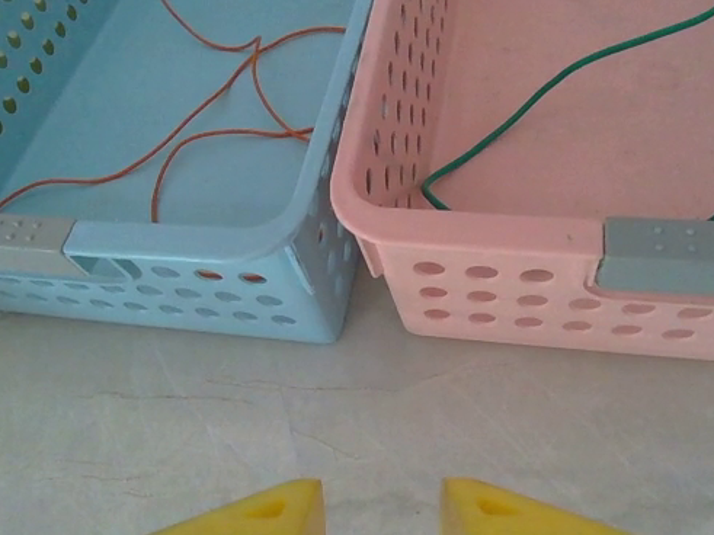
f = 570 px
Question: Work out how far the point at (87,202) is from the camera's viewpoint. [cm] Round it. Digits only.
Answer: 28

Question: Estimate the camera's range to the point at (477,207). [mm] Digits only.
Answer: 233

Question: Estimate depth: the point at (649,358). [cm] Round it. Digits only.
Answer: 19

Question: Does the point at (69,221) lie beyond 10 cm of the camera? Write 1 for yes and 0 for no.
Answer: 1

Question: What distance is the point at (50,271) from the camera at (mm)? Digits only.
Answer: 164

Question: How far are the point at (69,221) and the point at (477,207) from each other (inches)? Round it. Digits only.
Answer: 6

